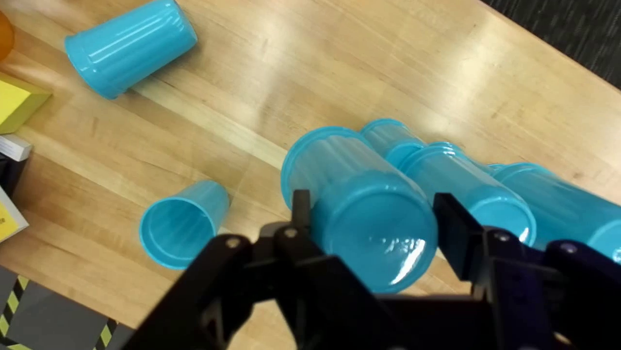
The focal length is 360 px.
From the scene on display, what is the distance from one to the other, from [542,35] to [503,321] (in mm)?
1652

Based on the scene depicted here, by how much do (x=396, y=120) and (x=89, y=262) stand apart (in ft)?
1.476

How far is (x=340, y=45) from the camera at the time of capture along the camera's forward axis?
0.424 metres

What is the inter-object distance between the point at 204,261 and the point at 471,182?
0.636 feet

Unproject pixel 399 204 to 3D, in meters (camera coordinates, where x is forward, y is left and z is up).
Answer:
(0.149, -0.037, -0.012)

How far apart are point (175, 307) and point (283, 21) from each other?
396 mm

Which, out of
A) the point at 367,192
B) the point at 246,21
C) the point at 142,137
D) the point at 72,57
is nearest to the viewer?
the point at 367,192

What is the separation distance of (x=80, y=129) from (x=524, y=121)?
1.811 feet

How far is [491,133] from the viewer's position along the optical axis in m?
0.440

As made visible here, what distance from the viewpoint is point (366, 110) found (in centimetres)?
43.6

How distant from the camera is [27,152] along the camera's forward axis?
45.1 cm

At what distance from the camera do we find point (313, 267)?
97 mm

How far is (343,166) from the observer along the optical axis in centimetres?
17.2

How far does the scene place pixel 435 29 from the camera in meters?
0.417

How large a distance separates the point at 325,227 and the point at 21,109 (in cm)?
44.7

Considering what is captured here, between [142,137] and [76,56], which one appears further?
[142,137]

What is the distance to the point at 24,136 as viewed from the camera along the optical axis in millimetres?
453

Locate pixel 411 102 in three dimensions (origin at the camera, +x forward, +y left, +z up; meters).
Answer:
(0.434, -0.122, 0.089)

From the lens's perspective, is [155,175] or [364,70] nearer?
[364,70]

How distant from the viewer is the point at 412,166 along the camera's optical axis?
30.9 centimetres

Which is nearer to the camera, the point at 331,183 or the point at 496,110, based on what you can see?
the point at 331,183

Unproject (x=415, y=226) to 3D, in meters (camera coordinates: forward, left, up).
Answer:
(0.151, -0.044, -0.022)

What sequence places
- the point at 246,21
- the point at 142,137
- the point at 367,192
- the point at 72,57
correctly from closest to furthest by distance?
the point at 367,192, the point at 72,57, the point at 246,21, the point at 142,137
